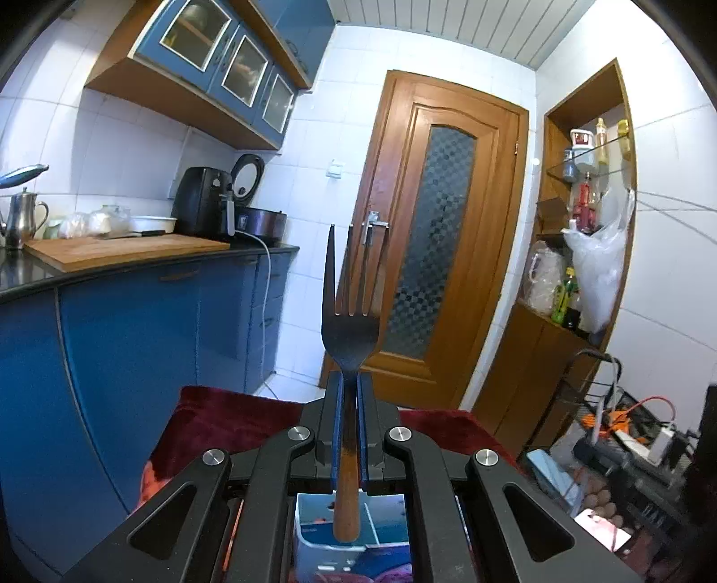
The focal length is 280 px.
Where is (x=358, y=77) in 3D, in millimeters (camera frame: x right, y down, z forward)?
(35, -1318, 1186)

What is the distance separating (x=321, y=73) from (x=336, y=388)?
5.902 feet

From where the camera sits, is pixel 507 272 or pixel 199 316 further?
pixel 507 272

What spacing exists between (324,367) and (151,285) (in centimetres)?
116.9

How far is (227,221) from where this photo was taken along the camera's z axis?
0.950m

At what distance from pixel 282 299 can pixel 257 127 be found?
3.031ft

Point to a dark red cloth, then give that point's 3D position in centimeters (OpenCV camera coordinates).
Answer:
[233,417], at (-19.1, 17.7, 39.0)

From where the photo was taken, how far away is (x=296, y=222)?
4.684ft

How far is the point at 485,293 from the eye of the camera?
4.481 feet

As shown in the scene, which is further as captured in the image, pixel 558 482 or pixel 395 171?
pixel 395 171

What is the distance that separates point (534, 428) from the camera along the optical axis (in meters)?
0.793

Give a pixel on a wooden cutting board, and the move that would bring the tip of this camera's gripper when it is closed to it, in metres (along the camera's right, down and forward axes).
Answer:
(121, 251), offset (-0.487, -0.151, 0.293)

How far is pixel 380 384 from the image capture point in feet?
5.055

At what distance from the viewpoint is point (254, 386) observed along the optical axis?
136.5 cm

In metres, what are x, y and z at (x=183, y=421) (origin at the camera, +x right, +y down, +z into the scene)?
(-0.259, 0.175, 0.340)

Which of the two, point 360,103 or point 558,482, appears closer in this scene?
point 558,482

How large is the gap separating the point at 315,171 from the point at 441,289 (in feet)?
3.017

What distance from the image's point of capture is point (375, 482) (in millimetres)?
64

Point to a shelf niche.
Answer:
(583, 202)

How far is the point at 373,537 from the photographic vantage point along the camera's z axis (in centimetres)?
17.7

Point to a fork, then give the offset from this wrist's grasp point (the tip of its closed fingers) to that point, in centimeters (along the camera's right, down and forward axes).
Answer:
[351,323], offset (0.0, -2.7, -0.3)
